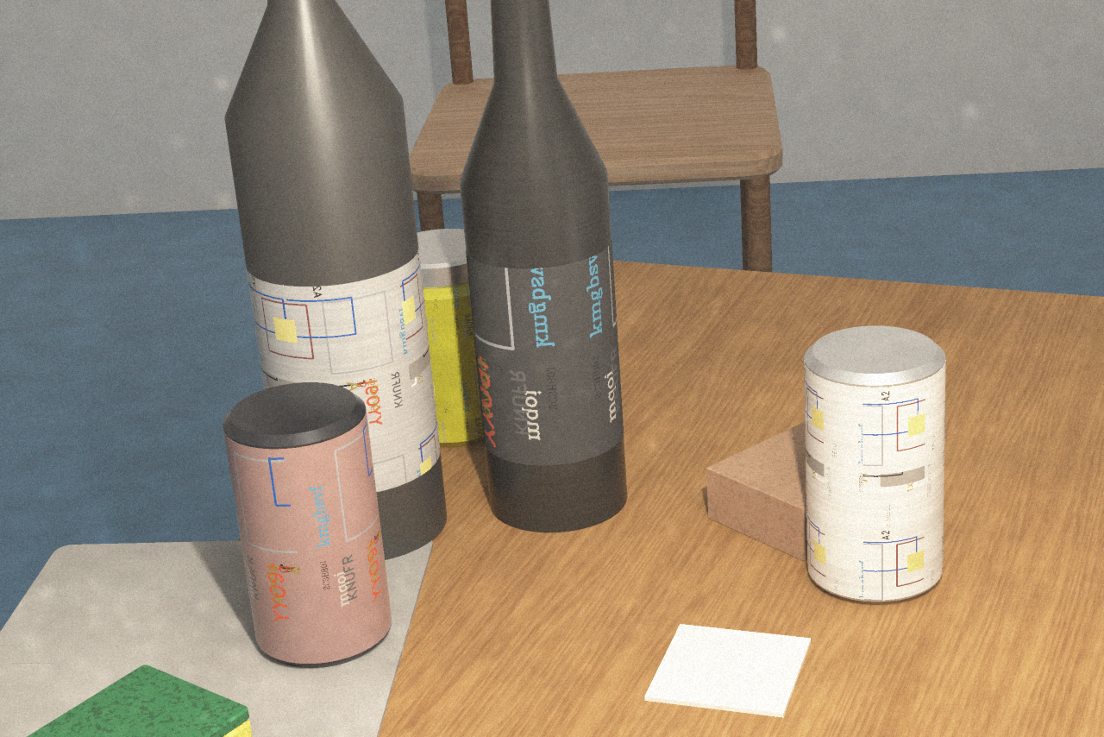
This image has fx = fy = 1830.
How broad is the can at (309,523) in cm? Roughly is fine.
Answer:
6 centimetres
Along its longest axis, how long is the can at (309,523) in cm? Roughly is fine.
Answer:
13 centimetres
depth from camera for the can at (309,523)
In cm, please. Roughly is fine.
Answer:
83 centimetres
